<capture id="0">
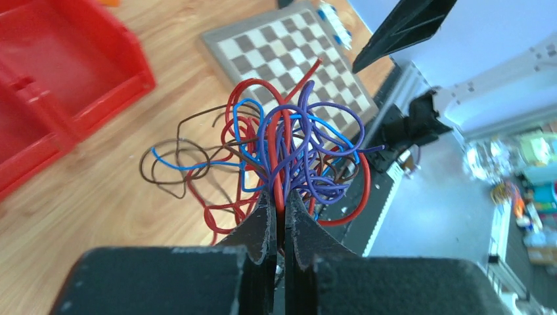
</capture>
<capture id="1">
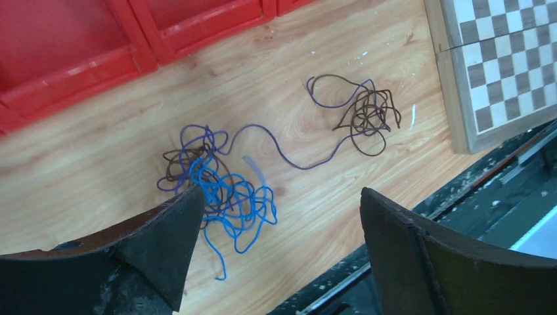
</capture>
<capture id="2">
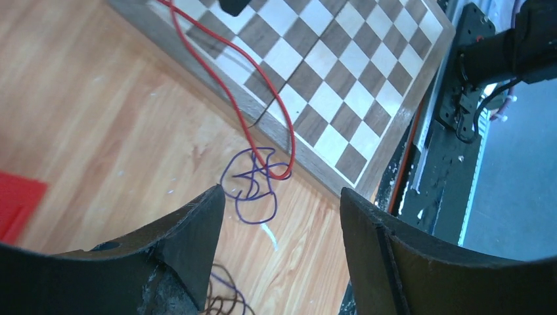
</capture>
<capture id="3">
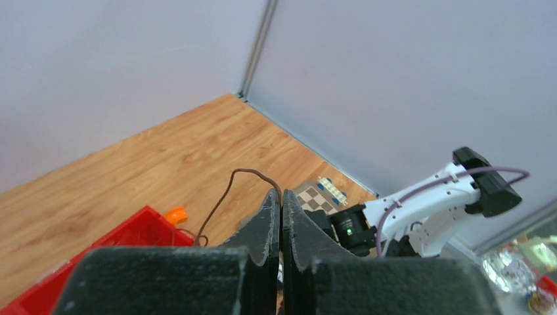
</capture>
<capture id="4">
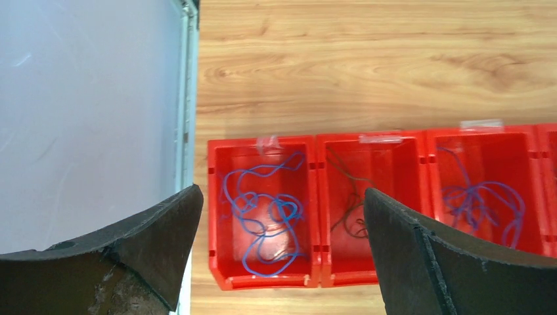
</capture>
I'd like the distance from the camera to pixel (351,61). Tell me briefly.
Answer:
Somewhere near 0.405 m.
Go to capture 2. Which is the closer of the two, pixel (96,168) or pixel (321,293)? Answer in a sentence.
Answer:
Pixel (96,168) sits closer.
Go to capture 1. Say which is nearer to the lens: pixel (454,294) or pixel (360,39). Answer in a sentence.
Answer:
It's pixel (454,294).
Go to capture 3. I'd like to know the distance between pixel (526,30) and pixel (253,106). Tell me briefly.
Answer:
Looks like 0.861 m.
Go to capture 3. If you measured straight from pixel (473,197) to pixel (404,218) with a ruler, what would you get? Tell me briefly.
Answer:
~0.113 m
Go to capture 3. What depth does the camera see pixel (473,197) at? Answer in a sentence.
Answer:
It's roughly 0.453 m from the lens.
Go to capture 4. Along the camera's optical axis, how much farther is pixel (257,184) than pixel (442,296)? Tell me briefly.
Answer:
Looks like 0.310 m.
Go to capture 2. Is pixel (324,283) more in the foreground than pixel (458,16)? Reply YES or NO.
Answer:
YES
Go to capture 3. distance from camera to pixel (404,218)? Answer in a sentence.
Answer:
That's 0.471 m.
